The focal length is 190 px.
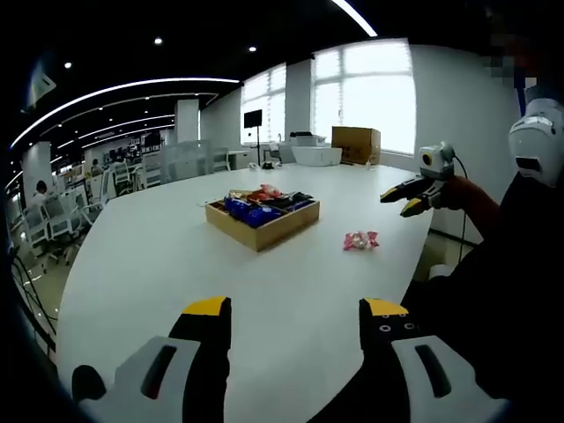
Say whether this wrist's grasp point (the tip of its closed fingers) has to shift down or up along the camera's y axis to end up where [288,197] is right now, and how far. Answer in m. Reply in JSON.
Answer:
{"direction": "up", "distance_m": 0.086}

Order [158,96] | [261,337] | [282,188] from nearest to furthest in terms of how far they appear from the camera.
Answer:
[261,337]
[282,188]
[158,96]

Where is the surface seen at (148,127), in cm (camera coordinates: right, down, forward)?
(-496.5, -299.3, 440.5)

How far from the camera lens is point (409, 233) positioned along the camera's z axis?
0.38 metres

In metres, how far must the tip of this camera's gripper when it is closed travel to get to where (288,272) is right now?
0.15

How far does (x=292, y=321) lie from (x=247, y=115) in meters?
4.06

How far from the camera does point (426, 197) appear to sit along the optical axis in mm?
280

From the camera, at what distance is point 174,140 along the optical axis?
450.1 cm

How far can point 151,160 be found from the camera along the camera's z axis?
2.14 metres

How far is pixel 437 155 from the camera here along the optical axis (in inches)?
10.68

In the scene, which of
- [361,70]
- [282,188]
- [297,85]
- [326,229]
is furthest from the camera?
[297,85]

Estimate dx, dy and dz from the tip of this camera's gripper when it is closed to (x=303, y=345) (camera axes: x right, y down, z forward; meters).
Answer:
(0.014, 0.088, 0.034)

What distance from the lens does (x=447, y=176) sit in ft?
0.90

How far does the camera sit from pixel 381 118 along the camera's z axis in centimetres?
206.1

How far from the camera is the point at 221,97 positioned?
14.917 feet

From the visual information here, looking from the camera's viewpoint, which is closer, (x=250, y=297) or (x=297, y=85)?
(x=250, y=297)

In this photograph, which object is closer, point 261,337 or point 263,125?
point 261,337

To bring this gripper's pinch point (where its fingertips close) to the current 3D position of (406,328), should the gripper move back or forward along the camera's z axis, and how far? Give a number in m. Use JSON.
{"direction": "back", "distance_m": 0.059}

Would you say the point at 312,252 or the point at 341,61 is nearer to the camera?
the point at 312,252

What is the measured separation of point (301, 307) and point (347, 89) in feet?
9.68

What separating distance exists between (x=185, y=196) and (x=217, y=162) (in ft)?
8.93

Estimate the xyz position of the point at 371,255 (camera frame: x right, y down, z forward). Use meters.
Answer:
(0.146, 0.076, 0.313)

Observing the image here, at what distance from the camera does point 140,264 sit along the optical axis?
25.2 cm

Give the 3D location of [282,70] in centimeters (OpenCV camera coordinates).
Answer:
(-20.0, -292.7, 292.4)

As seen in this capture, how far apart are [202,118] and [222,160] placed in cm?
425.5

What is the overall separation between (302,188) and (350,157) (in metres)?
1.28

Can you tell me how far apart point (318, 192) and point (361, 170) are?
2.590ft
